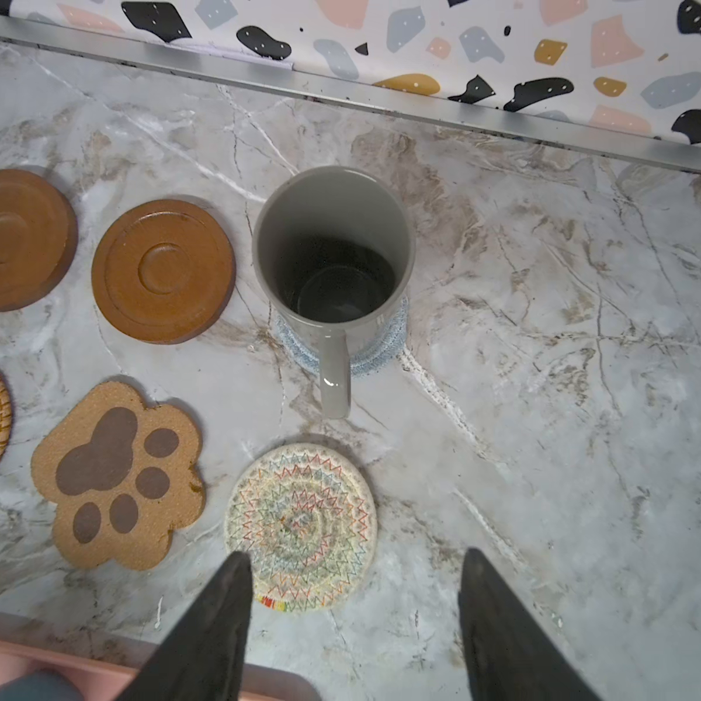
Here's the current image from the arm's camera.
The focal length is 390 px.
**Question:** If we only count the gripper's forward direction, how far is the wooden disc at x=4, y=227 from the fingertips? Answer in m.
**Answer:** Approximately 0.255 m.

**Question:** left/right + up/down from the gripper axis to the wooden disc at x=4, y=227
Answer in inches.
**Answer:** 11.1 in to the left, then 1.1 in up.

